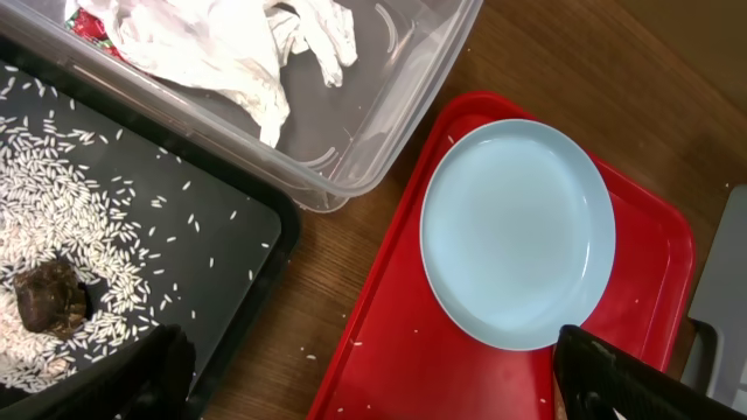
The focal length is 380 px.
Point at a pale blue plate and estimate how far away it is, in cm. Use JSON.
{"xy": [517, 221], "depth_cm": 32.2}
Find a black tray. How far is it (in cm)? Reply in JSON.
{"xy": [123, 158], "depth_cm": 24.1}
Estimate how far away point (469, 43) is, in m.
0.32
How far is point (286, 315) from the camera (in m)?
0.27
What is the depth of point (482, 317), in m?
0.31
